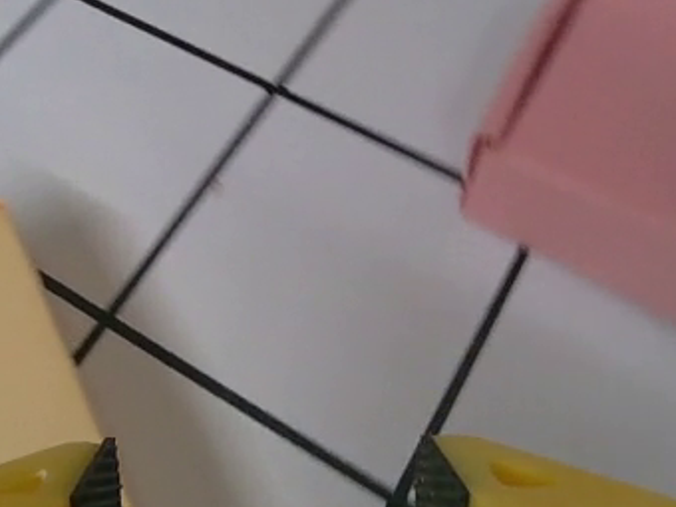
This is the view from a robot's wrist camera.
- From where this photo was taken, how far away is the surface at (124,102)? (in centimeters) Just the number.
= 27.1
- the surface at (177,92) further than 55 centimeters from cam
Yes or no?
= no
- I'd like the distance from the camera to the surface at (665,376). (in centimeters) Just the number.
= 24.0
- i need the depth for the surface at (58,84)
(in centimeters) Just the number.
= 27.3
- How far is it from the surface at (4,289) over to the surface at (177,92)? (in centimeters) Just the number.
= 10.7
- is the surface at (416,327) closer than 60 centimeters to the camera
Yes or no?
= yes
